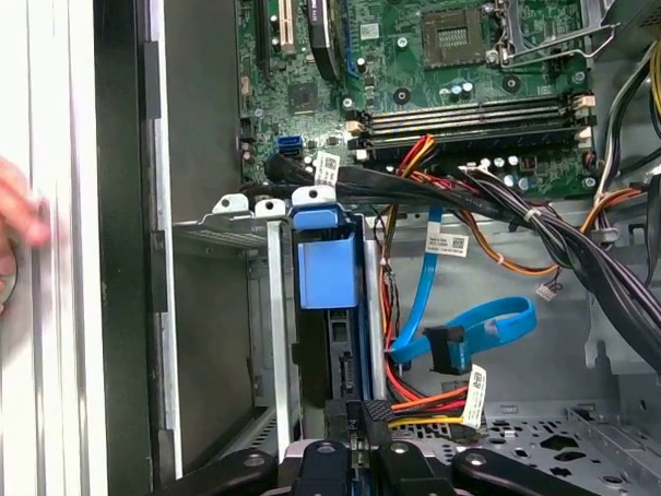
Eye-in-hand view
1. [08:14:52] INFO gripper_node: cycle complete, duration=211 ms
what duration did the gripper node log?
It logged a duration of 211 ms.
2. For my depth test, please say which of the point at (340, 349) and the spot at pixel (545, 259) is the farther object.
the spot at pixel (545, 259)
3. Let me know the depth of the case wall at (122, 260). Round it.
0.16 metres
4. Tell me how far into the scene the spot at pixel (566, 16) sits, measured from the camera. Round it.
0.29 metres
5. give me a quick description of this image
It's a look inside an open computer case, with a green circuit board at the top, bundles of cables, metal bays and a black gripper at the bottom edge.
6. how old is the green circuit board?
I can't tell its age from a photo.
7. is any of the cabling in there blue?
Yes, there's a looped blue cable in the case.
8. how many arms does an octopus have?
An octopus has eight arms.
